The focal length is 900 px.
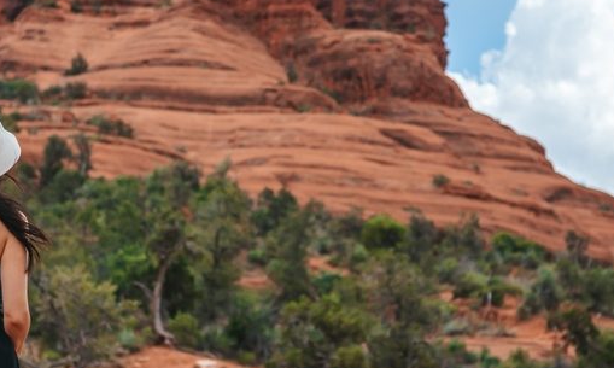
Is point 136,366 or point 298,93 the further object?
point 298,93

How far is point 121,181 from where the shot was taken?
37.3m

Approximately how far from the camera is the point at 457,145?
7019 cm

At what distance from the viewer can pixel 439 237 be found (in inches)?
1650

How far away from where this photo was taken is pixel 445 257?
36.3 m

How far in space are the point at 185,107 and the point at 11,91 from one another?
12159mm

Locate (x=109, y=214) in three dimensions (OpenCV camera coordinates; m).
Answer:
(-6.37, 0.96, 28.99)

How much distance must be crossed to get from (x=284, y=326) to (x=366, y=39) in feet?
207

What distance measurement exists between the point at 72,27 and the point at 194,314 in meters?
63.1

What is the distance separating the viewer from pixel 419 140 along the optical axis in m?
64.0

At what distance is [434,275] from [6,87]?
41.6 m

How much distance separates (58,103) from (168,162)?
14842mm

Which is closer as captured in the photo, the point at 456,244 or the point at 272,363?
the point at 272,363

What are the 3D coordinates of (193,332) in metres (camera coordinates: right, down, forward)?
(-2.26, 2.94, 18.07)

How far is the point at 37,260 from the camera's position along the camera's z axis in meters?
3.35

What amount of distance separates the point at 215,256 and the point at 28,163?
77.2 feet

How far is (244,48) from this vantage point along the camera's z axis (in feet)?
252

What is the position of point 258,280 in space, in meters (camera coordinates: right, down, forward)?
(-1.45, 2.87, 27.12)

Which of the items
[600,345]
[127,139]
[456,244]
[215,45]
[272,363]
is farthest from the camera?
[215,45]

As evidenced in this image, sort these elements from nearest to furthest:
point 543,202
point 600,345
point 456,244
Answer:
point 600,345
point 456,244
point 543,202

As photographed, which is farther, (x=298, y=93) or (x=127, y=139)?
(x=298, y=93)

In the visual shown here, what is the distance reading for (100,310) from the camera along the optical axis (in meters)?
12.4

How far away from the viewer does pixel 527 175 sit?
223 ft
